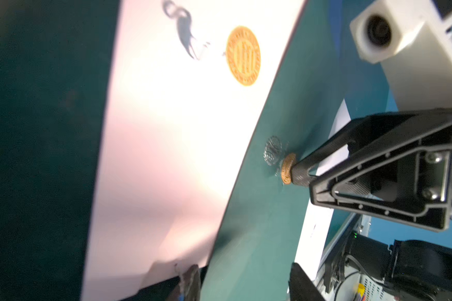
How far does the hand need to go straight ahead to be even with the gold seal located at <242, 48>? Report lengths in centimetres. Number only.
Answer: 4.2
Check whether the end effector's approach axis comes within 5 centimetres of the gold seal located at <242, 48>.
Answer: No
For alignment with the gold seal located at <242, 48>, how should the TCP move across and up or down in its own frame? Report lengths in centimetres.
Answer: left by 0.1; up by 9.9
